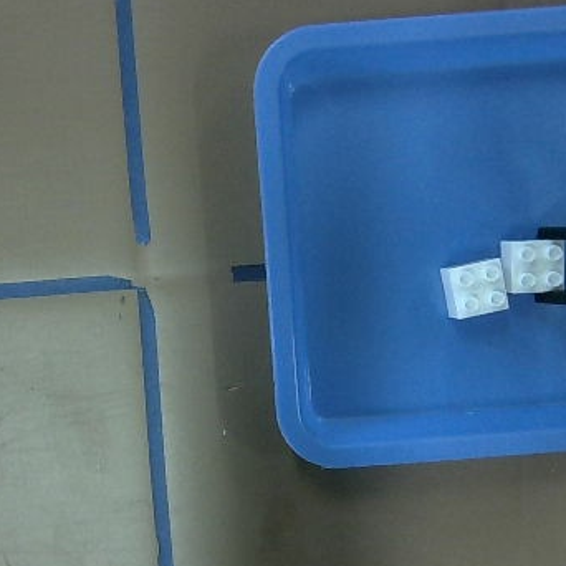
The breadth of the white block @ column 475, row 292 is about 0.036 meters.
